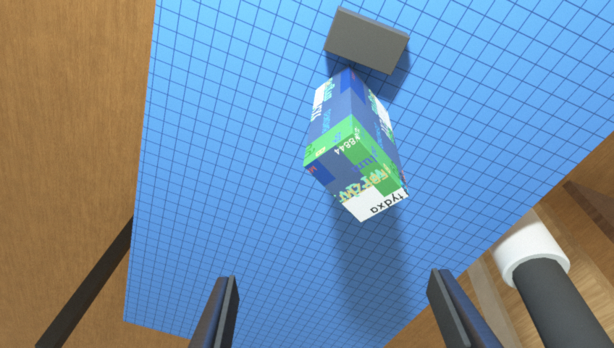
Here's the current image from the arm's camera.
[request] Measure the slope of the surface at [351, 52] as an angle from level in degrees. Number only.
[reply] 0
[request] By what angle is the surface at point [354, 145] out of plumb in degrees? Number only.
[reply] 90
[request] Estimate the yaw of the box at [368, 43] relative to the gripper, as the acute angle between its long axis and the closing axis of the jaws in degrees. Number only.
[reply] 21
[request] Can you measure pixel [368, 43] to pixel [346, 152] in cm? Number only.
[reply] 14.4
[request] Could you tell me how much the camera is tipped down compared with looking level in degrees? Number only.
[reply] 55
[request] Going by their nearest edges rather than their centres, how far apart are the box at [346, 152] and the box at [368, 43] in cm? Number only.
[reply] 0.9
